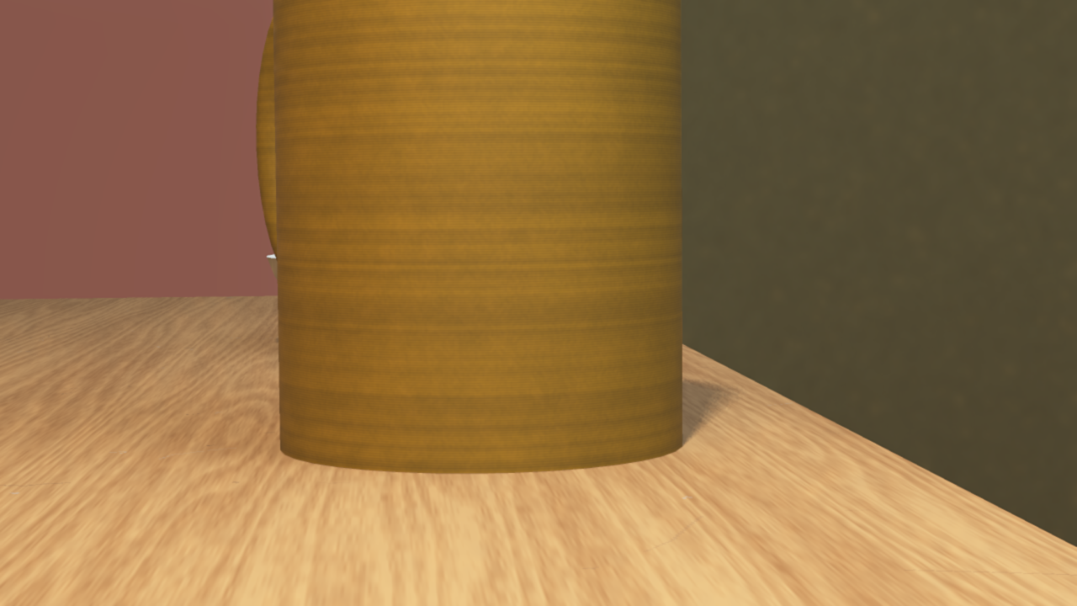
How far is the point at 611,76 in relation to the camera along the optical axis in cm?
32.4

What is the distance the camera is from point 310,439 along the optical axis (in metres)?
0.334

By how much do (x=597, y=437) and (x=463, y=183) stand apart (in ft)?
0.163

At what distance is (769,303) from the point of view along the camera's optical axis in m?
4.401

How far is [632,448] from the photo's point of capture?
0.331 m

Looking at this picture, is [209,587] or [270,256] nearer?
[209,587]

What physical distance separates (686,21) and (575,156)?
14.201 feet

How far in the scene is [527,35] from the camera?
317 millimetres

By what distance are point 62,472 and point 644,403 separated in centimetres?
10.1

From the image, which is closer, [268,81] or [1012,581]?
[1012,581]

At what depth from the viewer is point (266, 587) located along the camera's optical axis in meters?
0.230

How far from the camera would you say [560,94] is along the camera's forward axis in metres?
0.319

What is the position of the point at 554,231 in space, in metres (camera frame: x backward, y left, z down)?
(-0.320, -0.003, -0.012)

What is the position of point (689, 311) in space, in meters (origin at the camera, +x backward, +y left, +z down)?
(-4.620, -0.368, 0.022)

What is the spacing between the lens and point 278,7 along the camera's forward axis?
33.9 cm

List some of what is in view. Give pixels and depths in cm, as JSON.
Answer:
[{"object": "mug", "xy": [475, 231], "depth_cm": 31.8}]

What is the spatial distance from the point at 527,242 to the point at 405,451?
1.62 inches
